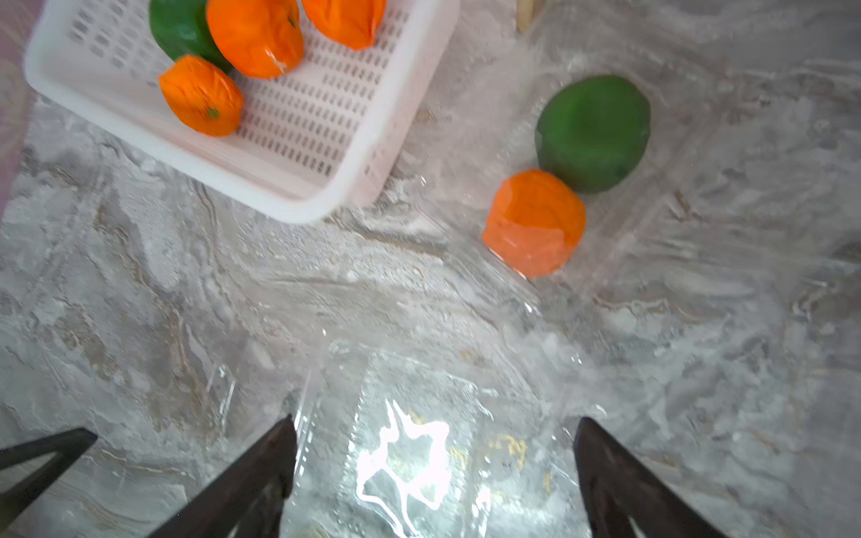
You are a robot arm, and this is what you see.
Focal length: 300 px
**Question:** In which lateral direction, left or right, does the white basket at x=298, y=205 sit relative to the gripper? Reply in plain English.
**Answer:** To bring the tool in line with the white basket at x=298, y=205, nudge it left.

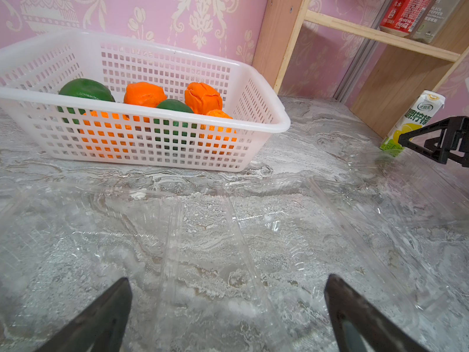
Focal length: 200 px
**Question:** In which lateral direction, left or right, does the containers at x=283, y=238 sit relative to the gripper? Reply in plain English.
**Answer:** To bring the tool in line with the containers at x=283, y=238, nudge it right.

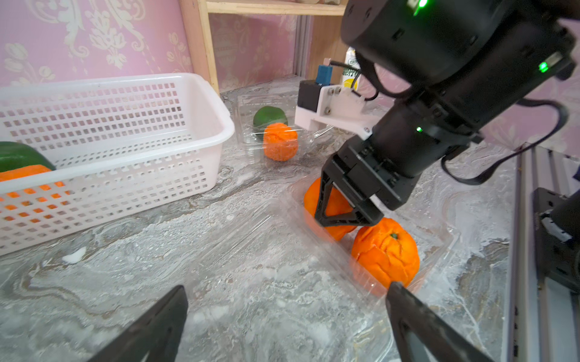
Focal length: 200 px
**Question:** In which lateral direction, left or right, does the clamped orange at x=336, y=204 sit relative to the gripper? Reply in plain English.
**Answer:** To bring the tool in line with the clamped orange at x=336, y=204, nudge it right.

